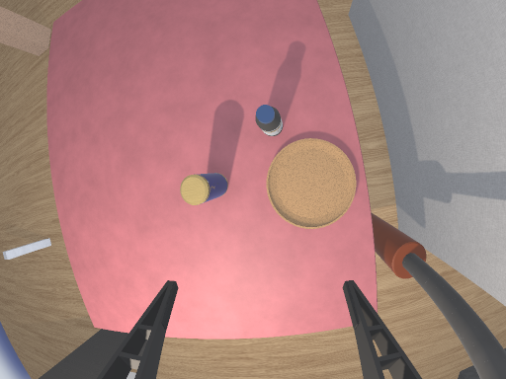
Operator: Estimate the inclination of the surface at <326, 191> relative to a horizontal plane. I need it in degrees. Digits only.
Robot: 0
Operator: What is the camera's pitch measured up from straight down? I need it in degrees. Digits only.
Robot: 11
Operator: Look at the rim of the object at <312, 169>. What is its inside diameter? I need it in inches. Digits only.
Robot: 7.0
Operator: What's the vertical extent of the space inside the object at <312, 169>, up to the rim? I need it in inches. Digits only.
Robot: 0.5
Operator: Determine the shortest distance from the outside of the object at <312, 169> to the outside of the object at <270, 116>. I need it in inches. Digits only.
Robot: 1.2
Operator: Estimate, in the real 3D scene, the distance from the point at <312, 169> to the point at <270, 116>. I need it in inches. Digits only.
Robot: 6.6
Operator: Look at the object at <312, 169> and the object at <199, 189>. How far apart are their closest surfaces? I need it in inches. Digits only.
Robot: 3.3
